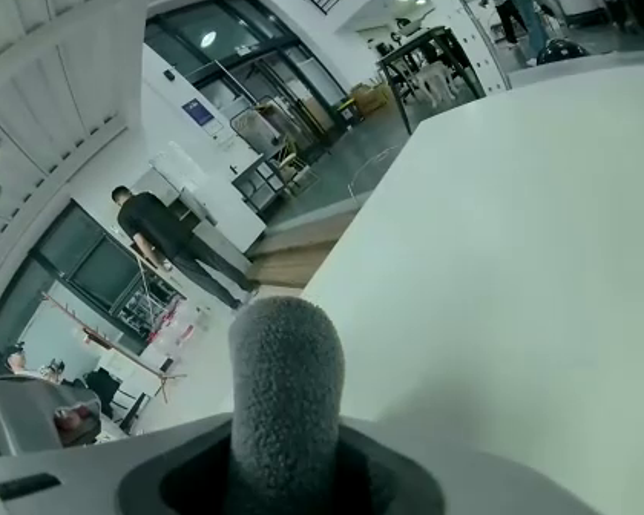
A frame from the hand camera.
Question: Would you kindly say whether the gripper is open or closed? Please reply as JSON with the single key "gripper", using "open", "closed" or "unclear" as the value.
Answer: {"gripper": "unclear"}

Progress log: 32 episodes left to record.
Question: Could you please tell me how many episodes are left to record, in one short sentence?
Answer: There are 32 episodes left to record.

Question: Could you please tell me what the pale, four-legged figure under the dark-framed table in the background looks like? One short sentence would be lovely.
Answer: It looks like a light-coloured dog.

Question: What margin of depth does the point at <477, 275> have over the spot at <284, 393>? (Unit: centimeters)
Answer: approx. 8.3 centimeters

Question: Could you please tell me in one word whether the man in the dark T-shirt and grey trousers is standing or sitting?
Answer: Standing

